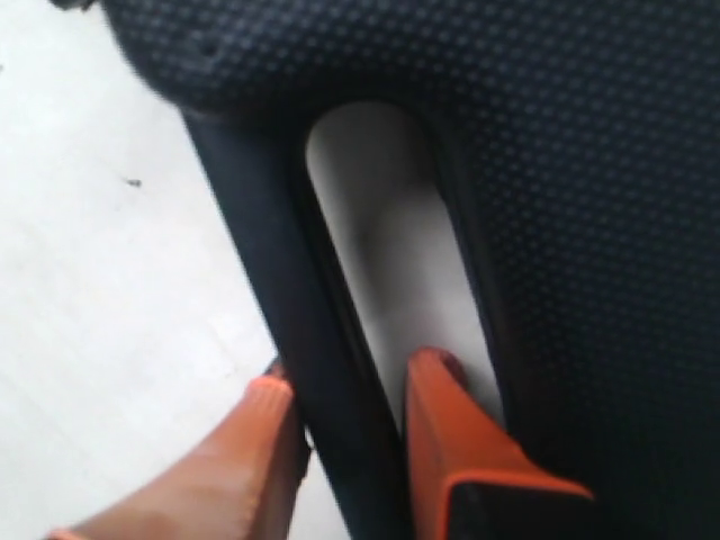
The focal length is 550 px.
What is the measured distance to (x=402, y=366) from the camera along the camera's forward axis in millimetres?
137

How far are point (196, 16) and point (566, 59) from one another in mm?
47

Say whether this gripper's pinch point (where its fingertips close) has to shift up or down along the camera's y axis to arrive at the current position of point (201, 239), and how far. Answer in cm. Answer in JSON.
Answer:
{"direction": "up", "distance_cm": 3.4}

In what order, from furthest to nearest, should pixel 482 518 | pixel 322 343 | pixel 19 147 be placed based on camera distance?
1. pixel 19 147
2. pixel 322 343
3. pixel 482 518

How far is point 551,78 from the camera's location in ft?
0.236

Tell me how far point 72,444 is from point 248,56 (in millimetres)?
137

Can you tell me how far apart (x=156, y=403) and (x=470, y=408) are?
0.307ft

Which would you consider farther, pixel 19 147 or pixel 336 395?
pixel 19 147

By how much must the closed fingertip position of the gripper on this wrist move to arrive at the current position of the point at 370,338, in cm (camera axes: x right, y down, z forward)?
(0.3, -0.9, 1.5)

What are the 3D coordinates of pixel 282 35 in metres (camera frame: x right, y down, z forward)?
(-0.009, -0.026, 0.068)

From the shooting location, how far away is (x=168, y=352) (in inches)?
5.69

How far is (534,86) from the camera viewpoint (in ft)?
0.238

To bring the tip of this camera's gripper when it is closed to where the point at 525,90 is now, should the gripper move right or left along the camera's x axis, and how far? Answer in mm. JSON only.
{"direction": "right", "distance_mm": 22}

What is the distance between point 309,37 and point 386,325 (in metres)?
0.081

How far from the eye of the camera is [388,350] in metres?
0.136

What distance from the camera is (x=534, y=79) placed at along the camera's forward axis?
72 mm

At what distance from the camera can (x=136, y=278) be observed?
0.455 feet

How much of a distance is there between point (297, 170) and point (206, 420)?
91 millimetres

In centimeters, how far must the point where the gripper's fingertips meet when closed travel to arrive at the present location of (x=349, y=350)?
2.8

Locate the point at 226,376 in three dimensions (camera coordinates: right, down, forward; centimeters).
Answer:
(-3.4, 3.4, 14.5)

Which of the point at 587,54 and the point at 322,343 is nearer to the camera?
the point at 587,54

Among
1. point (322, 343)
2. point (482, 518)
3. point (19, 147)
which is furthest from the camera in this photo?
point (19, 147)

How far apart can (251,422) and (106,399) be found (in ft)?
0.274

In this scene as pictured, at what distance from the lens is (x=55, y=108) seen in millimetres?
127

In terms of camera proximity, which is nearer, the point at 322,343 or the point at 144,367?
the point at 322,343

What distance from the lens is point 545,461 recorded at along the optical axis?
0.321 feet

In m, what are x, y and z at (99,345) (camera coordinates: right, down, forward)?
(-0.068, 0.026, 0.146)
